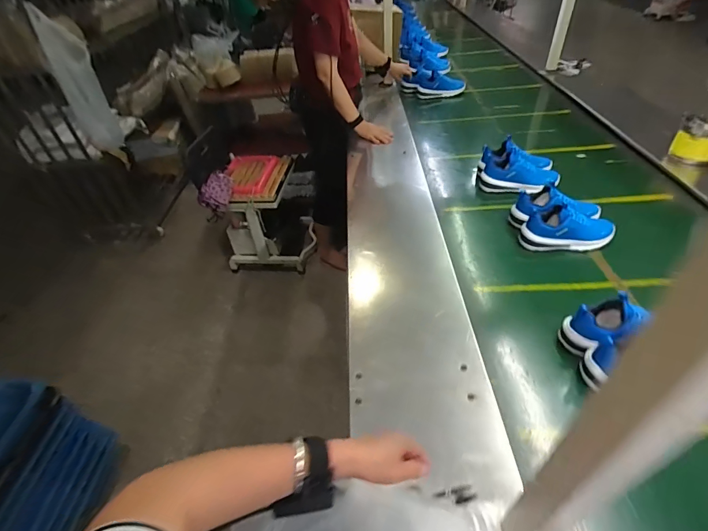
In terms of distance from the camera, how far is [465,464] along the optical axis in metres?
0.60

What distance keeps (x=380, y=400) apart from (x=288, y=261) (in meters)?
1.26

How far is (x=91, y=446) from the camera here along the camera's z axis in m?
1.08

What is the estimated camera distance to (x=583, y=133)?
1949mm

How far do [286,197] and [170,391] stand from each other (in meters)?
1.18

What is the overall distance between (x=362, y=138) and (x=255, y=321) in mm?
878

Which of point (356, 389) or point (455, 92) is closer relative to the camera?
point (356, 389)

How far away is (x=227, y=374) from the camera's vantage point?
4.917ft

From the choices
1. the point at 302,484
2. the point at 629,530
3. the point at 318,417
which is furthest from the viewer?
the point at 318,417

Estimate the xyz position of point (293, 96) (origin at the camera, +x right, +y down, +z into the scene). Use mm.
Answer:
(-243, -682, 1509)

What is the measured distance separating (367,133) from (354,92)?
7.55 inches

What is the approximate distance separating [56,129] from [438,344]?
1.87 metres

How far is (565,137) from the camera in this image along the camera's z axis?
6.535 feet

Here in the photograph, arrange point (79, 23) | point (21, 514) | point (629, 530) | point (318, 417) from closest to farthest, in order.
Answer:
point (629, 530) < point (21, 514) < point (318, 417) < point (79, 23)

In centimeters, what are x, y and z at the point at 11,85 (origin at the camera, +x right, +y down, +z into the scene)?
(-132.1, -69.4, 144.0)

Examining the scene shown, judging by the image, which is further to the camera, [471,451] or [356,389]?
[356,389]

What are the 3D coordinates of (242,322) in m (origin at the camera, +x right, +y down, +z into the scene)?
(-0.475, 0.244, 1.588)

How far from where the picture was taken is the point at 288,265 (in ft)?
6.15

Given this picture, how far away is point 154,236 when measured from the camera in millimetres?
2032

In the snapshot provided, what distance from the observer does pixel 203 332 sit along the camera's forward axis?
1780 millimetres

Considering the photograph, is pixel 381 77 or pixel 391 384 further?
pixel 381 77

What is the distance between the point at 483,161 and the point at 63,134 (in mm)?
1790

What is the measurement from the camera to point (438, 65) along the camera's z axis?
1973 millimetres
